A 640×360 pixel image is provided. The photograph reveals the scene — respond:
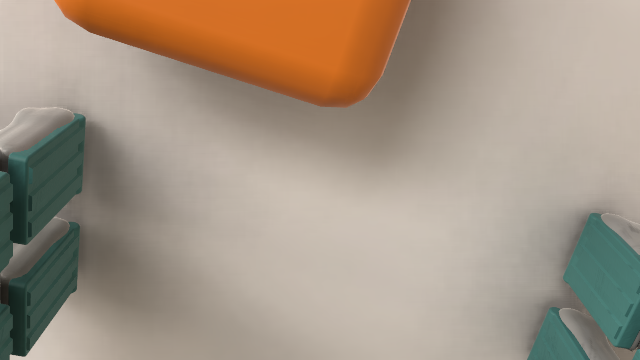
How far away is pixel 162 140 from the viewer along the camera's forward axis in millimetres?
141

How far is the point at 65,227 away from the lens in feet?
0.462

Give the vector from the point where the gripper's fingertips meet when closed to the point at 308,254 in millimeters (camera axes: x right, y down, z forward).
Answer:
(-5, 2, 5)

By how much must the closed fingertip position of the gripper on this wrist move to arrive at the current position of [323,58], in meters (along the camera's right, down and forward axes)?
(-0.001, -0.037, -0.054)

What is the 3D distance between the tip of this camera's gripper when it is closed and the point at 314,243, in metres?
0.005

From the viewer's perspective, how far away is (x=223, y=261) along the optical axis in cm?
15.4

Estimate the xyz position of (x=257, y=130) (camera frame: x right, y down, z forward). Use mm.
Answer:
(-15, -12, 140)

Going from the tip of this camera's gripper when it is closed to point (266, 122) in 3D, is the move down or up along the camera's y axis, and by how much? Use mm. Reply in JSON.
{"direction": "up", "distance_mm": 31}

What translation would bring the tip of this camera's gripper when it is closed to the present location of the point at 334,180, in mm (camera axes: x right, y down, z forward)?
(2, -17, -4)

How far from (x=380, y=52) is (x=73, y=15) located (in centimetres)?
5.0

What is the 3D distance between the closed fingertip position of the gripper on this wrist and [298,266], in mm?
11

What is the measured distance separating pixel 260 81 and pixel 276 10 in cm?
1.3

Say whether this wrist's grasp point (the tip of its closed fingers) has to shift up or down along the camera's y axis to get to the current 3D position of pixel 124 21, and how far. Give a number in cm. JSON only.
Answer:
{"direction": "up", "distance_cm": 4.2}

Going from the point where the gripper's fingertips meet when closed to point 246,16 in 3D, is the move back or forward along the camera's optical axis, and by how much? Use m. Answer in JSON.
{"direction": "back", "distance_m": 0.056}

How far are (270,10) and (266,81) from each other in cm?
1.2

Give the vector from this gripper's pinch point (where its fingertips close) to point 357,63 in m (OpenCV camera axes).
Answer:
(0.005, -0.036, -0.053)

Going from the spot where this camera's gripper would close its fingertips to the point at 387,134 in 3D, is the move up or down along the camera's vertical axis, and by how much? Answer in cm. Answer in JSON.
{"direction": "up", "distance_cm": 2.8}

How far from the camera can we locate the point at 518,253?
0.503 feet

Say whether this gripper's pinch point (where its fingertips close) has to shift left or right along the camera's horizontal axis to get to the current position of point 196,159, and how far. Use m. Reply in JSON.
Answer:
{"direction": "left", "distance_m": 0.031}

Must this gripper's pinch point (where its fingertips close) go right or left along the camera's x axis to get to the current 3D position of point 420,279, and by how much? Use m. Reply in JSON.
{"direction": "right", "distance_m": 0.025}
